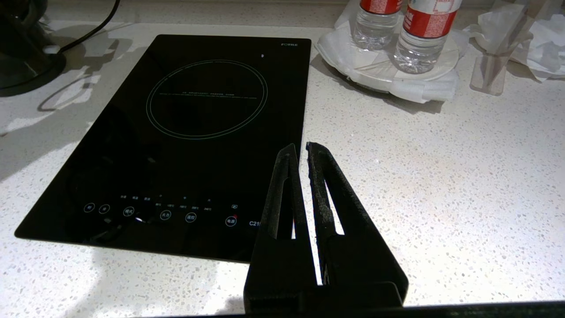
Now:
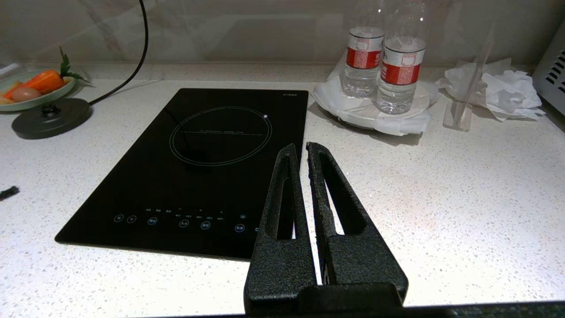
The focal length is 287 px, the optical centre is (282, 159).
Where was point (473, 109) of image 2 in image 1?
[508, 65]
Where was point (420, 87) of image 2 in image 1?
[450, 39]
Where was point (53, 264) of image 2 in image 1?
[15, 265]
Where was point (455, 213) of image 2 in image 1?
[481, 202]
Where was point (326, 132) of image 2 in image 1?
[332, 94]
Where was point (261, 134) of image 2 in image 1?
[255, 97]
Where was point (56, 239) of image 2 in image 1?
[17, 233]
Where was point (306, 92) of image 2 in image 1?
[308, 42]
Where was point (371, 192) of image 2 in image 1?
[385, 175]
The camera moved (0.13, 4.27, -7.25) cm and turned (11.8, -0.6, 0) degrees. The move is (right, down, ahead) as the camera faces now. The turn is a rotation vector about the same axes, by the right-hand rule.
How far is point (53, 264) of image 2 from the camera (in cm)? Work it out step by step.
In image 1: (15, 265)
Lens distortion: small
With the camera's turn undone = (15, 265) rotated by (-11.8, 0.6, 0) degrees = (-7, 337)
Parallax in y = 337 - 264 = 73 px
Pixels from centre = 337 - 159 = 178 px
Depth = (focal length · move down - pixels from centre · move ahead) / parallax = (287 · 4.27 - 178 · (-7.25)) / 73 = (1225.49 - (-1290.5)) / 73 = 2515.99 / 73 = 34.5 cm
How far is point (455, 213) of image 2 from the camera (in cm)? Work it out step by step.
In image 1: (481, 202)
Lens distortion: small
With the camera's turn undone = (481, 202) rotated by (-11.8, 0.6, 0) degrees = (497, 266)
Parallax in y = 266 - 213 = 53 px
Pixels from centre = 266 - 159 = 107 px
Depth = (focal length · move down - pixels from centre · move ahead) / parallax = (287 · 4.27 - 107 · (-7.25)) / 53 = (1225.49 - (-775.75)) / 53 = 2001.24 / 53 = 37.8 cm
